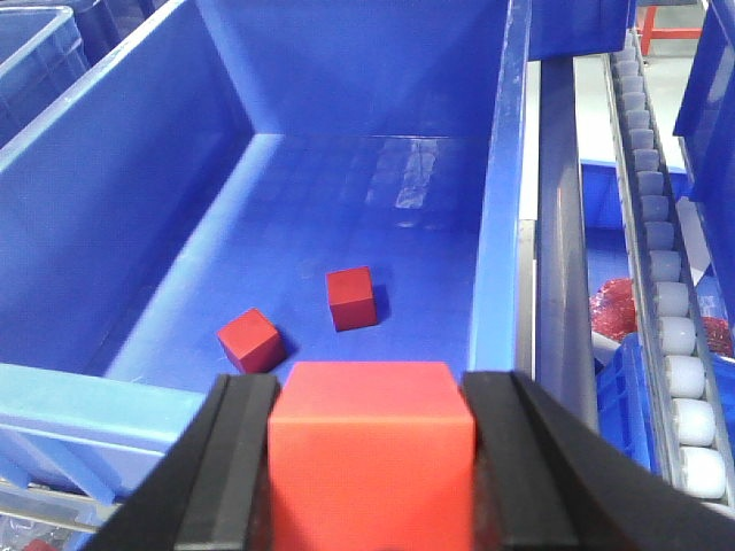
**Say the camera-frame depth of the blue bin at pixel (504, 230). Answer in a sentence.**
The distance from the camera to the blue bin at pixel (504, 230) comes out to 11.2 in.

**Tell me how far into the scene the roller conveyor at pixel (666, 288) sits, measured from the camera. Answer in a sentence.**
Measured from the camera, the roller conveyor at pixel (666, 288) is 18.7 in away.

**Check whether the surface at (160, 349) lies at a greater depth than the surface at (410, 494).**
yes

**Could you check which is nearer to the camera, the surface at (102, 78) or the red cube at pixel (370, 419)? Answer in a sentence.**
Out of the surface at (102, 78) and the red cube at pixel (370, 419), closest to the camera is the red cube at pixel (370, 419).

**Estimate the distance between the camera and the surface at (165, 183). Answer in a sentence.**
From where the picture was taken, the surface at (165, 183) is about 21.7 in away.

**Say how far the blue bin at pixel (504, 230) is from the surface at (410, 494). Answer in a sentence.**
The actual distance between the blue bin at pixel (504, 230) and the surface at (410, 494) is close to 8.2 in.

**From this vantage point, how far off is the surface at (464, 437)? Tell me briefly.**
The surface at (464, 437) is at a depth of 3.6 in.

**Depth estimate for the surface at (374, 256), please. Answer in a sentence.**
The range from the camera to the surface at (374, 256) is 20.4 in.

